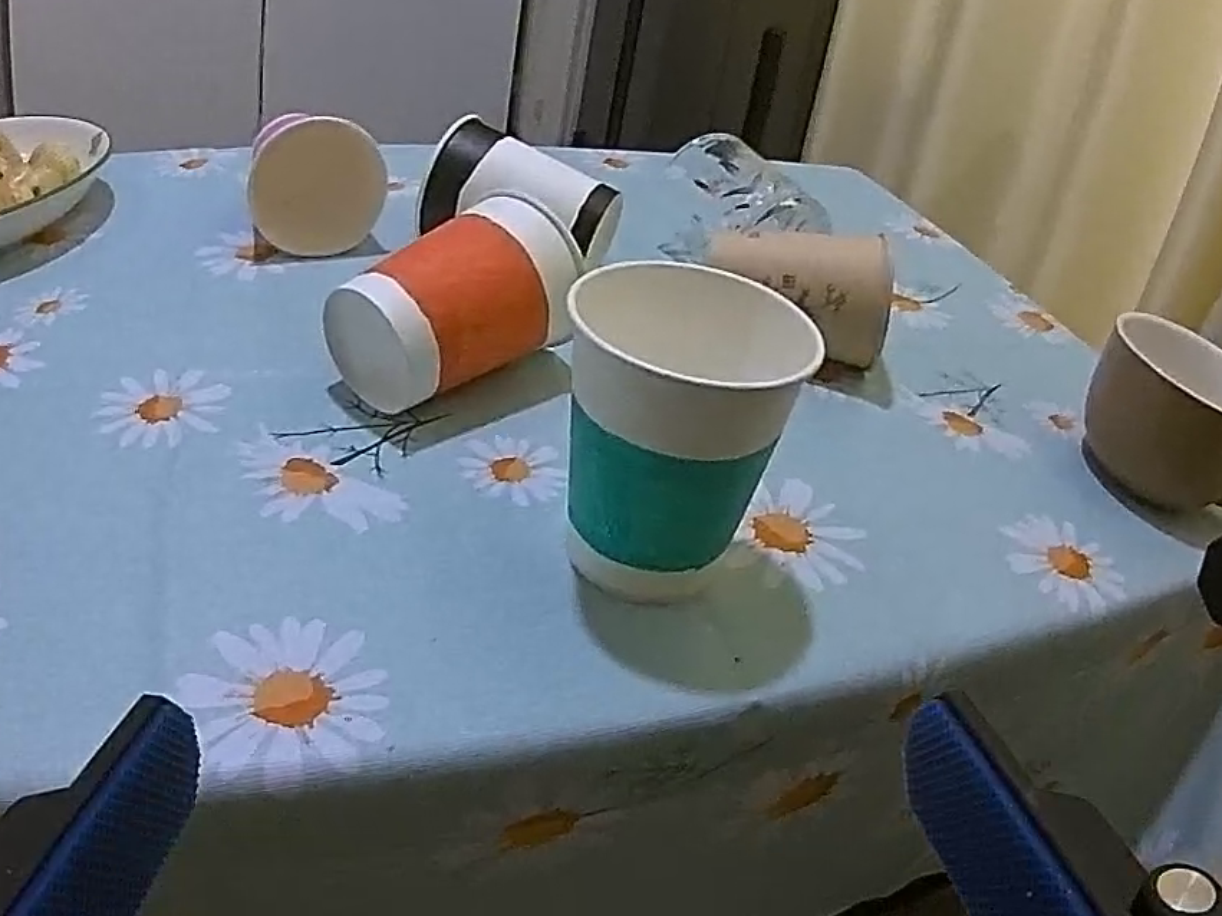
Operator: Which way does the orange-banded cup at (461,303) slide in the picture if it's pulled toward the green-banded paper cup at (692,465), left or right?
a) left b) right
Robot: b)
Operator: From the camera's view, is the claim 'the green-banded paper cup at (692,465) is not right of the orange-banded cup at (461,303)' mistaken?
a) yes b) no
Robot: a)
